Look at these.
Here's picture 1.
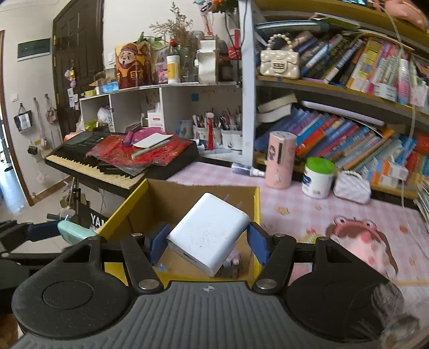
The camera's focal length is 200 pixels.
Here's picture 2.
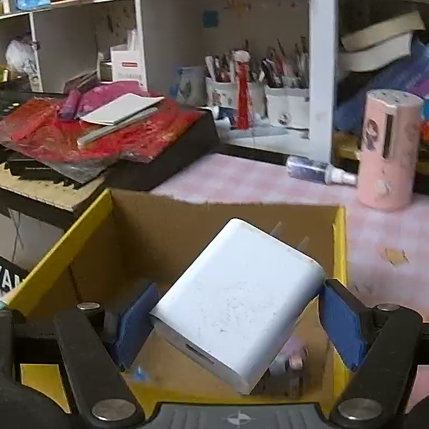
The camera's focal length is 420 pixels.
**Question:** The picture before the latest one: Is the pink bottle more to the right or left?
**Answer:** right

